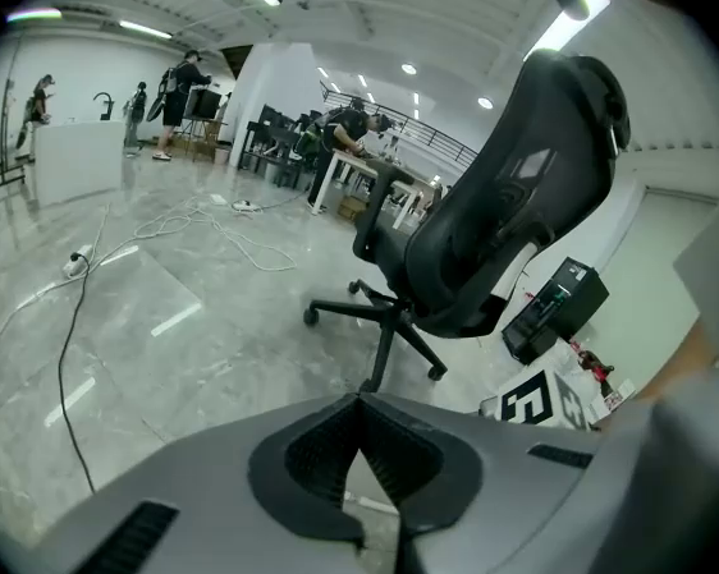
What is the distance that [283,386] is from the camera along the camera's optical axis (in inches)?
20.09

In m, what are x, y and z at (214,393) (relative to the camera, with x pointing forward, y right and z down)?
(0.394, -0.385, 0.276)

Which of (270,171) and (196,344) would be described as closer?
(196,344)

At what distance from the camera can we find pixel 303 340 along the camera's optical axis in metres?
0.693

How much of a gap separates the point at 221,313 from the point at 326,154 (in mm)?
2150

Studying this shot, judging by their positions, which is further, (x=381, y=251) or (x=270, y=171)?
(x=270, y=171)

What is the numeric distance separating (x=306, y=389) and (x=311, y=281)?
2.039 ft

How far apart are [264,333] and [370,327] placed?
502 mm

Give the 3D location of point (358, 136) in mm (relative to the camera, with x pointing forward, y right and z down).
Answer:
(1945, 0, -1751)

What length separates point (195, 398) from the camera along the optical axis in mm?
354

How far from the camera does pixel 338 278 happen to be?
120.9 cm

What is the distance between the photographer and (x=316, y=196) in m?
2.353

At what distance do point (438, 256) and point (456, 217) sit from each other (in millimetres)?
93

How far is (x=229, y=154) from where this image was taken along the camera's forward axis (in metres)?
2.900

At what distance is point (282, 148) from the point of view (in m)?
2.677

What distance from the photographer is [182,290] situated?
58.8cm

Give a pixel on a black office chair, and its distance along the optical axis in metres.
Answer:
(485, 229), 0.380 metres

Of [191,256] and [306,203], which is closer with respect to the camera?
[191,256]
